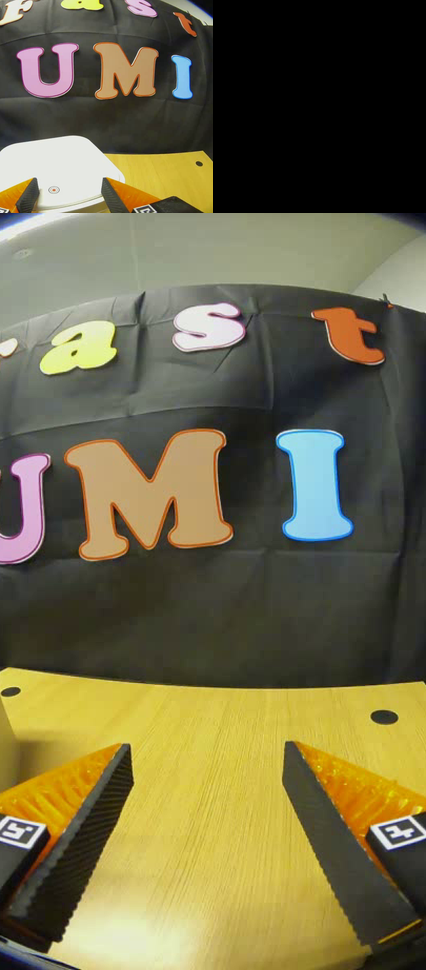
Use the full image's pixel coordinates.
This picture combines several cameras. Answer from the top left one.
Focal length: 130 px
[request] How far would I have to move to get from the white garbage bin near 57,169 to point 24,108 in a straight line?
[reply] 0.535 metres
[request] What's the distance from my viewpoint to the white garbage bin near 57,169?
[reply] 0.163 metres
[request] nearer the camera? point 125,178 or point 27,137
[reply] point 125,178
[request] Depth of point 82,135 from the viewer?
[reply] 0.645 metres
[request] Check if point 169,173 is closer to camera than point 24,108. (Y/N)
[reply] Y
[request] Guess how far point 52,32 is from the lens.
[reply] 0.493 metres
